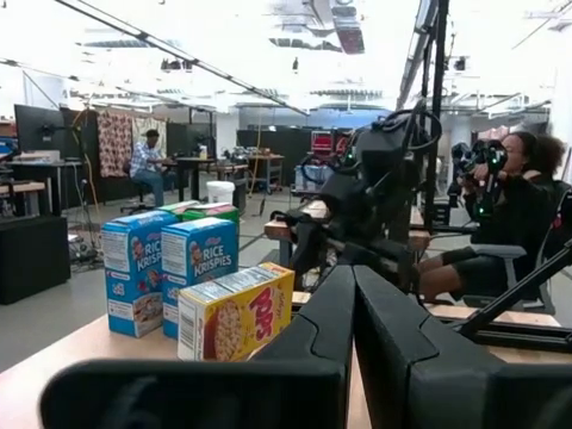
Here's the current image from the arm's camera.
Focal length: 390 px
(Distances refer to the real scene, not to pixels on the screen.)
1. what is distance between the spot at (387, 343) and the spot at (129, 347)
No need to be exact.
about 0.40 m
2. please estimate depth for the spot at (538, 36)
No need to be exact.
about 4.58 m
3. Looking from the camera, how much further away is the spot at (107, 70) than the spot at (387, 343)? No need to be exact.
about 5.40 m
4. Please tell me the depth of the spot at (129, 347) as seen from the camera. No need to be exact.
about 0.41 m
